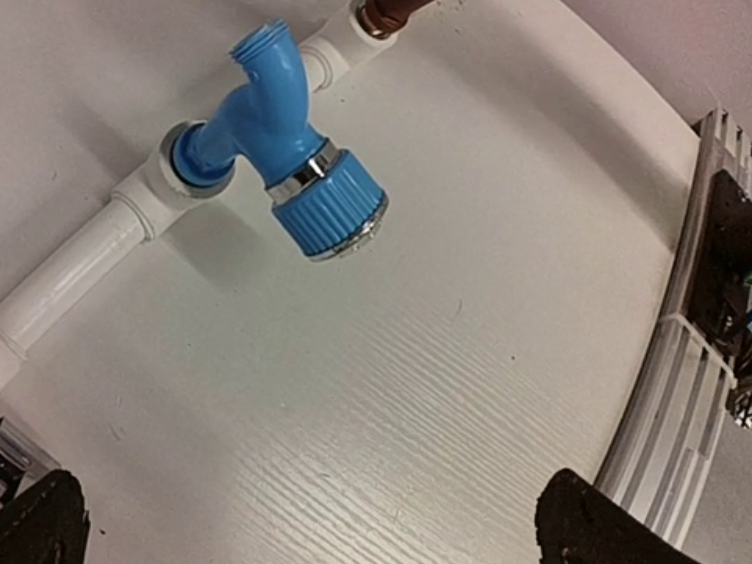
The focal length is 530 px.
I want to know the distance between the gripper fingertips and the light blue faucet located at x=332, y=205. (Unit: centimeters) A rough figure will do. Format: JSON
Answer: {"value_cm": 11}
